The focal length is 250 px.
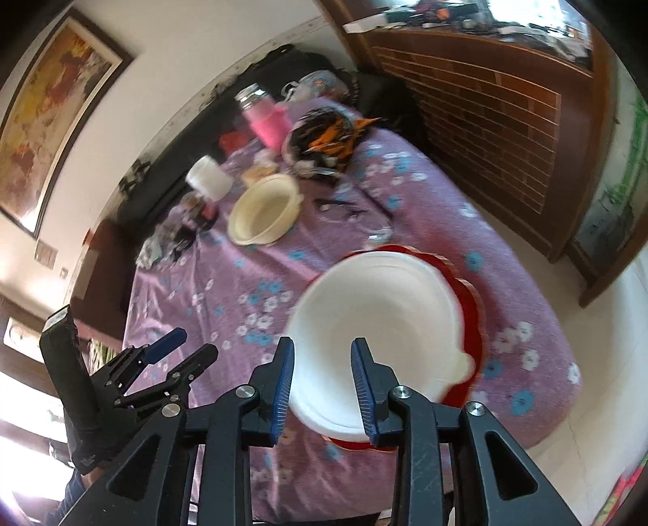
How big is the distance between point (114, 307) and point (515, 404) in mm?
1937

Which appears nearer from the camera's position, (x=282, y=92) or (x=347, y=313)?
(x=347, y=313)

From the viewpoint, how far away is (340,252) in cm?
34.1

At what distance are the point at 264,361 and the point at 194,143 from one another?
5.025ft

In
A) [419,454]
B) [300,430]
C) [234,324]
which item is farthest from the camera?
[234,324]

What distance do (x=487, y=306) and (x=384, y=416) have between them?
20.3 cm

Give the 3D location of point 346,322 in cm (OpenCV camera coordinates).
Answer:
(2.5, 4.2, 23.9)

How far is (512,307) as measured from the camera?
19.4 centimetres

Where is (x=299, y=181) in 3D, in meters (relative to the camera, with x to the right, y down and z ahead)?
(-0.038, -0.187, 0.451)

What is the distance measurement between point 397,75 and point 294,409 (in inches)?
51.70

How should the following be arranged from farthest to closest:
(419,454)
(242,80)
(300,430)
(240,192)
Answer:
(242,80) > (240,192) > (300,430) > (419,454)

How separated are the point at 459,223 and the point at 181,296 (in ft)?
1.80

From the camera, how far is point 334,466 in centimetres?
21.5

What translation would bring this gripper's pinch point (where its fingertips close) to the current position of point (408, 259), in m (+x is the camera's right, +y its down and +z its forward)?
(0.068, -0.052, 0.059)

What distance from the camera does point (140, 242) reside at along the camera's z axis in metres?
1.55

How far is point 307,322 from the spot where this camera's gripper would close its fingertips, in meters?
0.10

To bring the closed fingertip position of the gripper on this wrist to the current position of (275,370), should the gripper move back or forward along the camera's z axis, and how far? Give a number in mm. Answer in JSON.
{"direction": "back", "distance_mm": 34}

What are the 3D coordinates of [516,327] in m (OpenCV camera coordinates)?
(0.194, 0.047, 0.185)

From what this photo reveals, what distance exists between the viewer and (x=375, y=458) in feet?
0.66

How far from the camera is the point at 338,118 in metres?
0.37

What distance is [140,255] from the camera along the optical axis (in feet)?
2.35

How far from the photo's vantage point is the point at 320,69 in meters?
1.12

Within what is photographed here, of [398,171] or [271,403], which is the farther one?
[398,171]

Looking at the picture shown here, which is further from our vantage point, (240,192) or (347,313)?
(240,192)

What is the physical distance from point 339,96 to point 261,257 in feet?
3.51

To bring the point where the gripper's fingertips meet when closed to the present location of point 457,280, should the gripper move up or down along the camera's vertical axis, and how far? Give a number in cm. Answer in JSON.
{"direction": "up", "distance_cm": 3.6}

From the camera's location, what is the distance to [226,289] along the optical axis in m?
0.43
